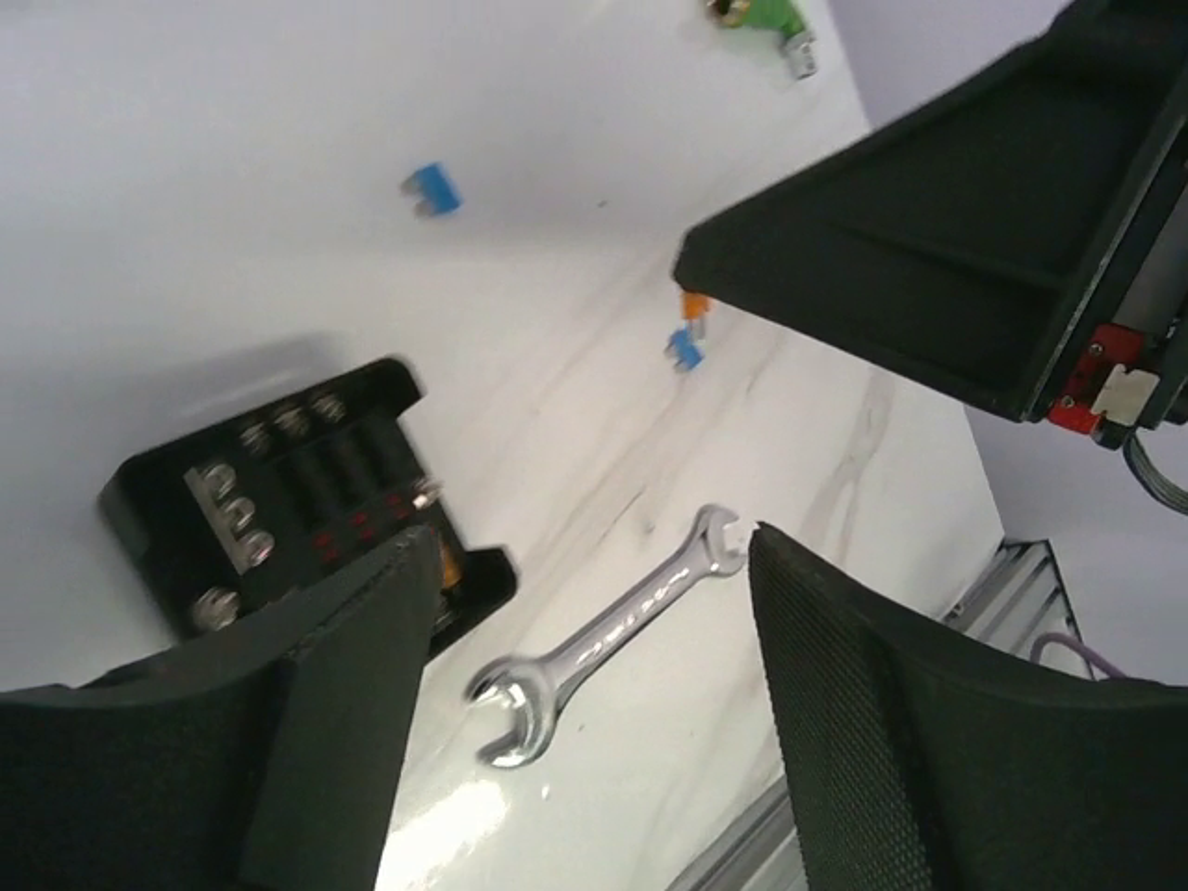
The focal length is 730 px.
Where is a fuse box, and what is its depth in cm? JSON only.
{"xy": [279, 500], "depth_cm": 19.7}
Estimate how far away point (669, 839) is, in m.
0.294
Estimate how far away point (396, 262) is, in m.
0.268
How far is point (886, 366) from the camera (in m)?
0.145
